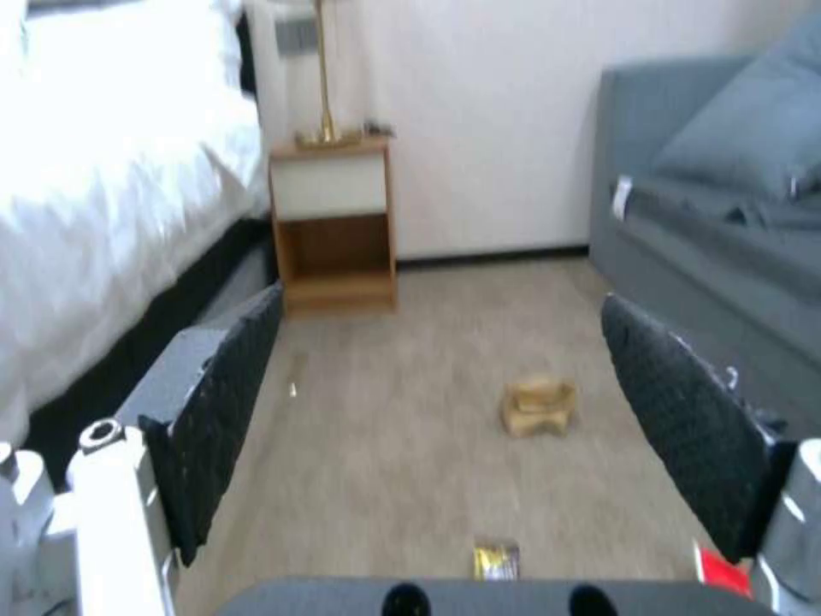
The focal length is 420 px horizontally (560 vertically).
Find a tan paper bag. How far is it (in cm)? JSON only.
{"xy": [538, 407], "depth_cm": 96.1}
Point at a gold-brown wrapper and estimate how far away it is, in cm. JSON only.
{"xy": [497, 558], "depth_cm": 69.3}
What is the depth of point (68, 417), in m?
0.608
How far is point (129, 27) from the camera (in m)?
1.271
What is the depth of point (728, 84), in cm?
143.9
